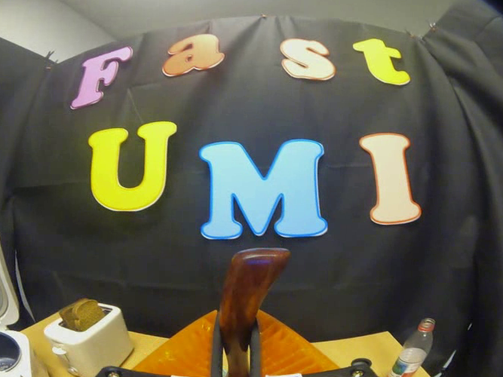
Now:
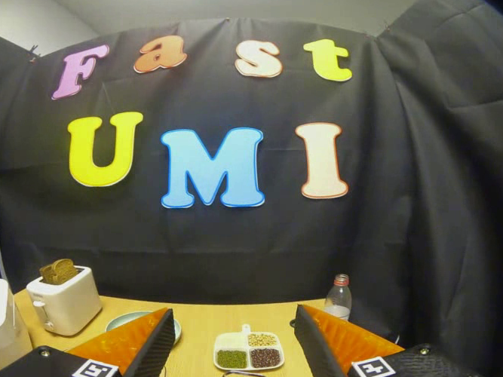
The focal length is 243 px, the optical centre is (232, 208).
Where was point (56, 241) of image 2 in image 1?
[80, 271]
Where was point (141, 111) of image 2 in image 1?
[174, 121]
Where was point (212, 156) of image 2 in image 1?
[263, 175]
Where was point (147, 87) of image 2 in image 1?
[180, 93]
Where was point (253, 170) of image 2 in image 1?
[313, 192]
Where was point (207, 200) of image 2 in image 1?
[259, 229]
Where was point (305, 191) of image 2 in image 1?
[375, 215]
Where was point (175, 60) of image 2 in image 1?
[211, 61]
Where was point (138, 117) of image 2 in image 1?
[170, 128]
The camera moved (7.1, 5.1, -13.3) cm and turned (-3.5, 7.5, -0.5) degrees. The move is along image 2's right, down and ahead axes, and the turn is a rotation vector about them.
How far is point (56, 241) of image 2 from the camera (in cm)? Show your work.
Match in image 1: (80, 271)
Lens distortion: too large to triangulate
Estimated depth ~ 77.7 cm
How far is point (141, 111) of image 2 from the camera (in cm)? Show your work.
Match in image 1: (174, 121)
Lens distortion: too large to triangulate
Estimated depth ~ 77.5 cm
